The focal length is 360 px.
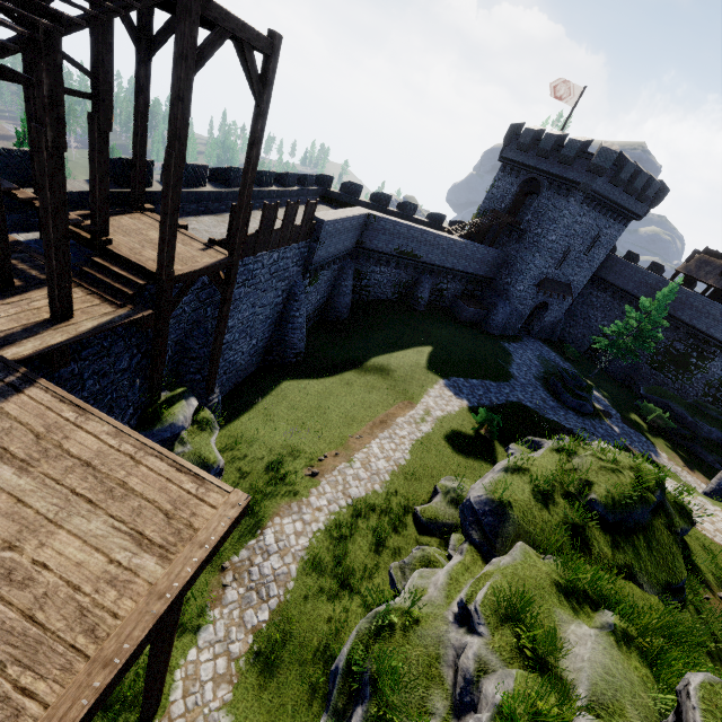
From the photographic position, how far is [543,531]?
30.8 ft

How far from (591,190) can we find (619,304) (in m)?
15.8

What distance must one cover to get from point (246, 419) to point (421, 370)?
39.7 ft

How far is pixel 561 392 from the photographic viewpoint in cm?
2783

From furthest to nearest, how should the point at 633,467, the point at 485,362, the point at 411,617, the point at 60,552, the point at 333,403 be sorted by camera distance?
1. the point at 485,362
2. the point at 333,403
3. the point at 633,467
4. the point at 411,617
5. the point at 60,552

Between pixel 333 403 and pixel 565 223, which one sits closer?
pixel 333 403

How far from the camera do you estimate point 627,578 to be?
9109mm

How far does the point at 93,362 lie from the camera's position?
867cm

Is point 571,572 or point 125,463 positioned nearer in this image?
point 125,463

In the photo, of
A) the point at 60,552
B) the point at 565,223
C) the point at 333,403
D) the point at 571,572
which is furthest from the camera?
the point at 565,223

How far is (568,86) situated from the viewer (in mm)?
30328

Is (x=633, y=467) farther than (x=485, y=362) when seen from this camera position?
No

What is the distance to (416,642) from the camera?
717 cm

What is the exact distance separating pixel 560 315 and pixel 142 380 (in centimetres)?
4157

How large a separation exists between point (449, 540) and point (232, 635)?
6.86 meters

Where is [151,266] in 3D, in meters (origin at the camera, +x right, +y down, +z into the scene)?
(-5.56, -2.50, 9.59)

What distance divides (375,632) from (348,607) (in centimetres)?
325

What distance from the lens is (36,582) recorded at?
4148mm

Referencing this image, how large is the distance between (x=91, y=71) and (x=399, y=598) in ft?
43.7

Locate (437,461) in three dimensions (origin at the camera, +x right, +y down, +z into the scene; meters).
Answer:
(3.57, 4.73, 16.92)

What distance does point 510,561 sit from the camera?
27.5ft

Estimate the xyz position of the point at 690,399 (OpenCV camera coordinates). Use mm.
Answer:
(28879, 3406, 31594)

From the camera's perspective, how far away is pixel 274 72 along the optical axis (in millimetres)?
9477
